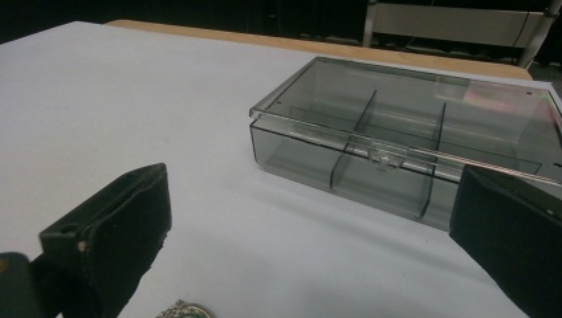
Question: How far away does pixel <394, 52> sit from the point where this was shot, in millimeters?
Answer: 450 mm

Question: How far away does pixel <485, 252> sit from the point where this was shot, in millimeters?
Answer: 78 mm

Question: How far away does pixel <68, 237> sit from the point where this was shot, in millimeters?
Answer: 53 mm

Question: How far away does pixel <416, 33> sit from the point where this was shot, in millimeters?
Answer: 1481 mm

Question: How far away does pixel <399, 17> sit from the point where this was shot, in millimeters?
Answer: 1469 mm

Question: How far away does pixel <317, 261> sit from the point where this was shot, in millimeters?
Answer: 171 mm

